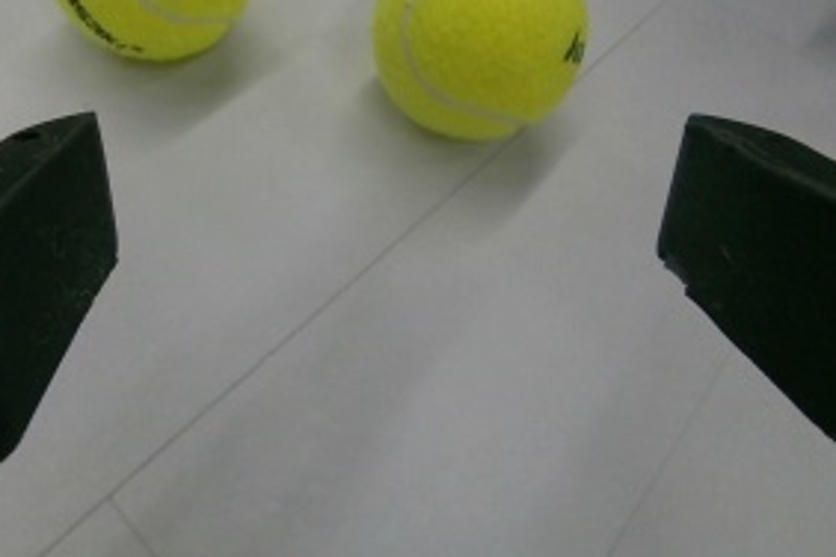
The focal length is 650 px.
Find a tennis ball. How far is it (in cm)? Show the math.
Position in the image: (478, 16)
Edges: (375, 29), (585, 29)
Size in the image = 585 - 375 = 210 px
True size: about 6.1 cm
Distance from the camera = focal length * true size / size in the image = 650 * 6.1 / 210 = 18.9 cm
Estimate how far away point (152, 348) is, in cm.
16.5
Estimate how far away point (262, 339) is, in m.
0.171
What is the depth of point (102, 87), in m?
0.214
